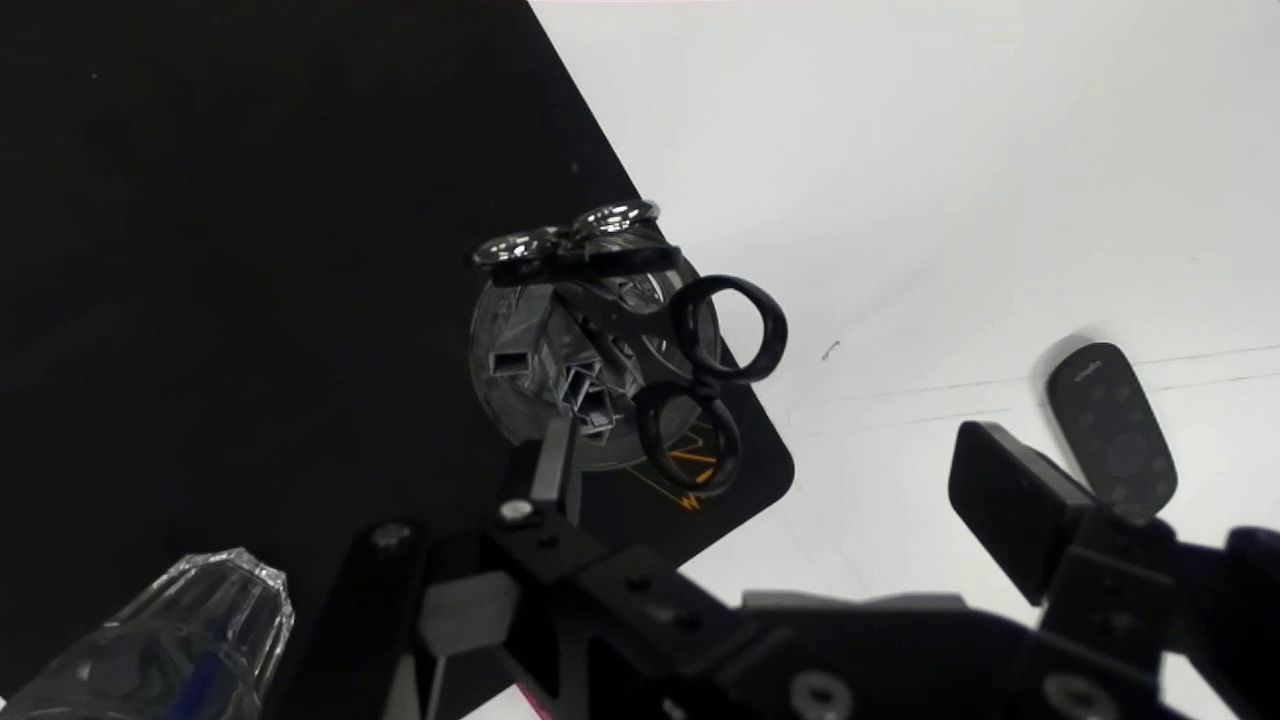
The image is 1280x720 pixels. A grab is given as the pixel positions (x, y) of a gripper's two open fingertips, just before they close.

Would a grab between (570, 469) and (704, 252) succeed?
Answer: Yes

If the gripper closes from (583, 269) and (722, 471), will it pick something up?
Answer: No

